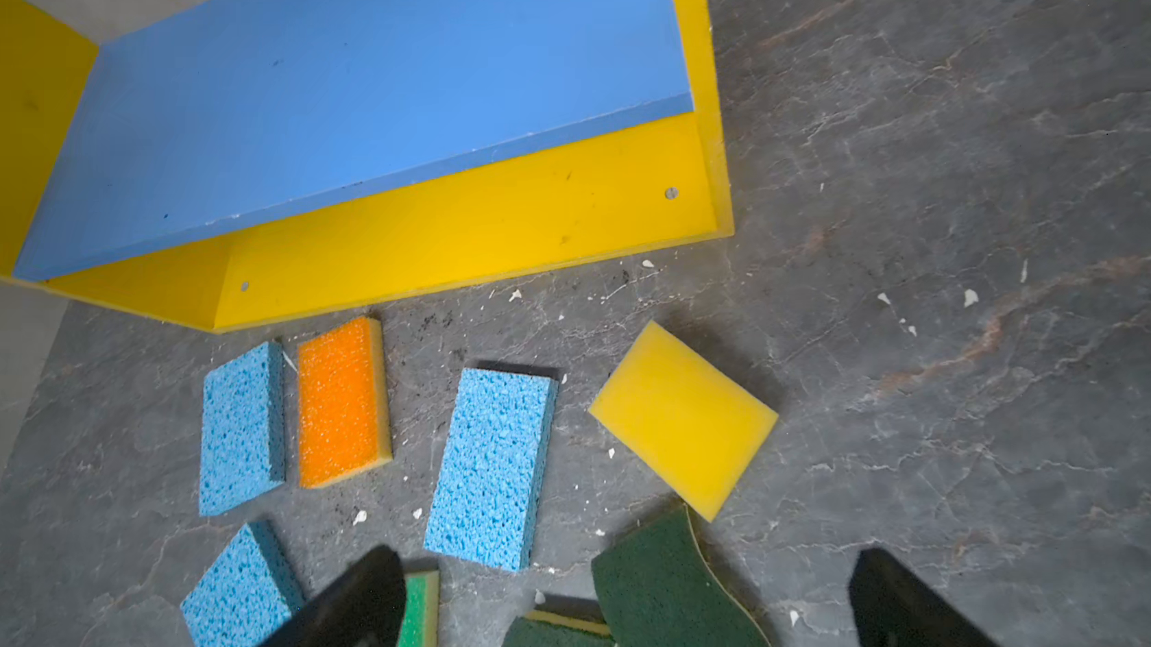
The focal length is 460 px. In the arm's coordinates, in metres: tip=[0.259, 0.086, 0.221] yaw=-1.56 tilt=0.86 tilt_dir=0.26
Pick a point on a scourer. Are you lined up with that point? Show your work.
Scourer: pixel (692, 641)
Spot straight below the gripper: (713, 514)
Offset right in the picture ~ -0.017 m
Offset up in the picture ~ -0.061 m
Picture right, in the arm's axes = (cos(yaw), sin(yaw)) = (cos(-1.56), sin(-1.56)) = (0.011, -1.000)
Picture up, in the arm's axes = (-sin(yaw), cos(yaw)) = (1.000, 0.011)
Move = offset right * picture right + offset up * picture up = -0.017 * (0.011, -1.000) + (-0.061) * (1.000, 0.011) = (-0.061, 0.016) m
Goal = tip + move = (0.259, 0.086) + (-0.061, 0.016) = (0.198, 0.102) m
Length of the move = sqrt((-0.061)**2 + 0.016**2) = 0.063 m
Lined up (within 0.02 m)? 0.063 >= 0.02, so no
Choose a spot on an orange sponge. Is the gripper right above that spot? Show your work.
Orange sponge: pixel (345, 445)
Spot straight below the gripper: (713, 514)
Offset right in the picture ~ -0.279 m
Offset up in the picture ~ 0.044 m
Picture right, in the arm's axes = (cos(yaw), sin(yaw)) = (cos(-1.56), sin(-1.56)) = (0.011, -1.000)
Picture up, in the arm's axes = (-sin(yaw), cos(yaw)) = (1.000, 0.011)
Move = offset right * picture right + offset up * picture up = -0.279 * (0.011, -1.000) + 0.044 * (1.000, 0.011) = (0.041, 0.279) m
Goal = tip + move = (0.259, 0.086) + (0.041, 0.279) = (0.300, 0.365) m
Length of the move = sqrt(0.041**2 + 0.279**2) = 0.282 m
Lined up (within 0.02 m)? 0.282 >= 0.02, so no
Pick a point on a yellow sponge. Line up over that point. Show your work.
Yellow sponge: pixel (669, 404)
Spot straight below the gripper: (713, 514)
Offset right in the picture ~ -0.022 m
Offset up in the picture ~ 0.058 m
Picture right, in the arm's axes = (cos(yaw), sin(yaw)) = (cos(-1.56), sin(-1.56)) = (0.011, -1.000)
Picture up, in the arm's axes = (-sin(yaw), cos(yaw)) = (1.000, 0.011)
Move = offset right * picture right + offset up * picture up = -0.022 * (0.011, -1.000) + 0.058 * (1.000, 0.011) = (0.058, 0.023) m
Goal = tip + move = (0.259, 0.086) + (0.058, 0.023) = (0.317, 0.109) m
Length of the move = sqrt(0.058**2 + 0.023**2) = 0.062 m
Lined up already (within 0.02 m)? 0.062 >= 0.02, so no
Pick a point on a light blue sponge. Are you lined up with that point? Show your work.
Light blue sponge: pixel (487, 496)
Spot straight below the gripper: (713, 514)
Offset right in the picture ~ -0.155 m
Offset up in the picture ~ 0.009 m
Picture right, in the arm's axes = (cos(yaw), sin(yaw)) = (cos(-1.56), sin(-1.56)) = (0.011, -1.000)
Picture up, in the arm's axes = (-sin(yaw), cos(yaw)) = (1.000, 0.011)
Move = offset right * picture right + offset up * picture up = -0.155 * (0.011, -1.000) + 0.009 * (1.000, 0.011) = (0.007, 0.155) m
Goal = tip + move = (0.259, 0.086) + (0.007, 0.155) = (0.266, 0.241) m
Length of the move = sqrt(0.007**2 + 0.155**2) = 0.155 m
Lined up (within 0.02 m)? 0.155 >= 0.02, so no
